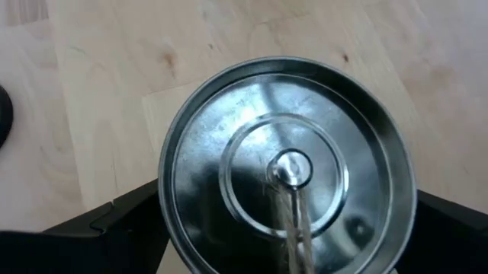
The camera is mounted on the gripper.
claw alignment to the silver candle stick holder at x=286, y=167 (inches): right by 0.1, up by 0.7
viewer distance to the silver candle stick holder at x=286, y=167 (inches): 3.2
